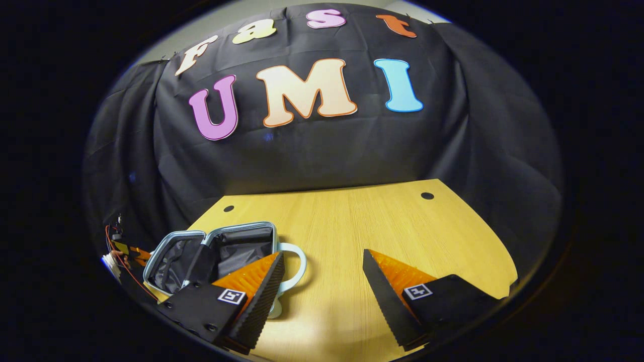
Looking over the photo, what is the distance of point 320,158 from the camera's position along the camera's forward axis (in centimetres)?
64.1

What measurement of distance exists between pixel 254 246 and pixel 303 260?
18.6 centimetres

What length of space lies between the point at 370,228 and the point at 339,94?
56.0cm

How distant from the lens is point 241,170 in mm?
665

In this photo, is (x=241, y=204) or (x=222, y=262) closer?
(x=222, y=262)

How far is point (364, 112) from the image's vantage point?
1.816ft

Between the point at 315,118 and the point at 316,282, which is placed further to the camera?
the point at 315,118

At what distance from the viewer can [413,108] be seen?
52.8 centimetres

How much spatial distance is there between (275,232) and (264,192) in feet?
1.228

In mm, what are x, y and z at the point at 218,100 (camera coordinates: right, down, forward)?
(-452, -422, 488)

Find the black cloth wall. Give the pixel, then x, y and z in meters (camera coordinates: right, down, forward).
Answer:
(312, 151), at (-0.043, -0.158, 0.625)

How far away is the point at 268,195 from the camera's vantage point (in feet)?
2.376

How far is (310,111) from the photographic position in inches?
21.74

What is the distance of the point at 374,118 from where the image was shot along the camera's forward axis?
561 mm

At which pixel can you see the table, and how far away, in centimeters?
(352, 221), 50.2 centimeters

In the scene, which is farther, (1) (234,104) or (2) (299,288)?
(1) (234,104)

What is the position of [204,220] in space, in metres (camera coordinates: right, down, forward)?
(-0.542, 0.178, 0.569)

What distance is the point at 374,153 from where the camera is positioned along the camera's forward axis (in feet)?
2.056

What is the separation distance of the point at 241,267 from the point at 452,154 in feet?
3.361
